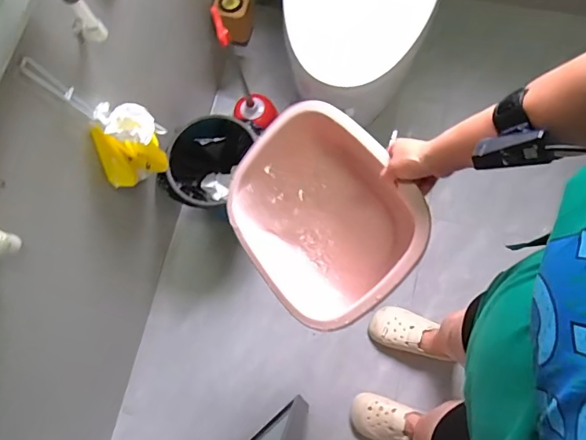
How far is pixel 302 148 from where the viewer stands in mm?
855

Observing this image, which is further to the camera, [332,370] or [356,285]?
[332,370]

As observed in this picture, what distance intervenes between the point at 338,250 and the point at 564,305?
0.582m

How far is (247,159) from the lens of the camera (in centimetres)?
81.2

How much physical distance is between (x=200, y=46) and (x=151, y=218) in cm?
55.5

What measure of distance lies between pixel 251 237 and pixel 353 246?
0.185 meters

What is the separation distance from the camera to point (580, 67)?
0.396 m

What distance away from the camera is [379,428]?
3.856 feet

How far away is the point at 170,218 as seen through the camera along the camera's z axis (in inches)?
50.68

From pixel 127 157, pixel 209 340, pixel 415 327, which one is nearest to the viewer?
pixel 127 157

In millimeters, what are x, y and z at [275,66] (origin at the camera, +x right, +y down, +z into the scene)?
(-64, -554, 1603)

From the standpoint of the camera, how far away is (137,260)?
118.9 centimetres

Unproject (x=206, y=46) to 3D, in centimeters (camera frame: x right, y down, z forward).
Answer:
(-26.5, -52.9, 135.6)

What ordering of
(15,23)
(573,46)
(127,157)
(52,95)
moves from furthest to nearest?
(573,46)
(127,157)
(52,95)
(15,23)

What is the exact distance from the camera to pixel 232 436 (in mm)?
1275

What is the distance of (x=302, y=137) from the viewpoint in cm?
84.6

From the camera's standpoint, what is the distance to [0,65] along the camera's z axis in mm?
583

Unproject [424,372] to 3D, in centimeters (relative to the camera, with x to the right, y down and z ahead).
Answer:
(37.4, 43.4, 126.2)

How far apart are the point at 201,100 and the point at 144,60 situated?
245 millimetres

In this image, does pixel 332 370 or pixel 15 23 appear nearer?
pixel 15 23

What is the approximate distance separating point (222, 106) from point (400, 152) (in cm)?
114.9

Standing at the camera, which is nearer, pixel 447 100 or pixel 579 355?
pixel 579 355

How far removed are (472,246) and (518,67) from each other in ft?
2.439
